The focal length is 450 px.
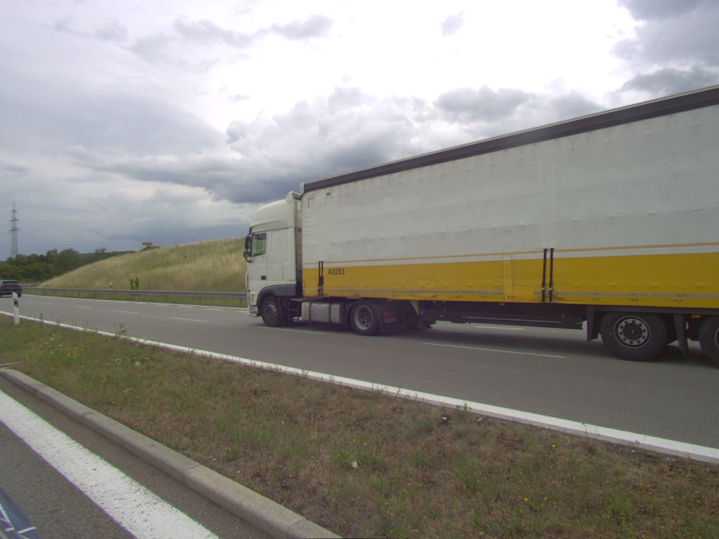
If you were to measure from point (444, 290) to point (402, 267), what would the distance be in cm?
118

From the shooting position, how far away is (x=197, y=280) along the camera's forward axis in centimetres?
3582

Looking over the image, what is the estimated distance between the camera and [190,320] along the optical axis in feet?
56.5

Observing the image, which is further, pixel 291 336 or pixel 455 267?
pixel 291 336

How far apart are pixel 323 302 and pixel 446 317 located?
3354 millimetres

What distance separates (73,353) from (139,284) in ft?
112

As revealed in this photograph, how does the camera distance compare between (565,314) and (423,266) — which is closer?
(565,314)

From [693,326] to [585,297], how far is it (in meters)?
1.50

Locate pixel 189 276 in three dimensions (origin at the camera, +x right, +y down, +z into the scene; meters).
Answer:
(-15.23, 0.59, 39.66)

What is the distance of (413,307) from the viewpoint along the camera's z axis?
10.3 m

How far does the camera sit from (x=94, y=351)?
9.02 m

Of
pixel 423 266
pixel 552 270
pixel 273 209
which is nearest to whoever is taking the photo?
pixel 552 270

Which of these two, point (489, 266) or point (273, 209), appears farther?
point (273, 209)

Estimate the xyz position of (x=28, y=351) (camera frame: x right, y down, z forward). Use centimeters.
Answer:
(-694, 168, 919)

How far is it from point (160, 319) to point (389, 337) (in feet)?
35.3

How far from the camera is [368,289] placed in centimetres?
1091

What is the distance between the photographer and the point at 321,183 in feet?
39.4

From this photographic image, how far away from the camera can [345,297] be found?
11.5 m

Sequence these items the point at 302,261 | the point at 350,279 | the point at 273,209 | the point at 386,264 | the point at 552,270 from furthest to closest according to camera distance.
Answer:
the point at 273,209, the point at 302,261, the point at 350,279, the point at 386,264, the point at 552,270

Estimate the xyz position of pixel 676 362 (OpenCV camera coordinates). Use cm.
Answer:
(489, 140, 709)

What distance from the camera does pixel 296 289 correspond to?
41.7 feet

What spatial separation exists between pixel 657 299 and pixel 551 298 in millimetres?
1566

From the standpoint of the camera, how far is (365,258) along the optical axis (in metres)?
11.0
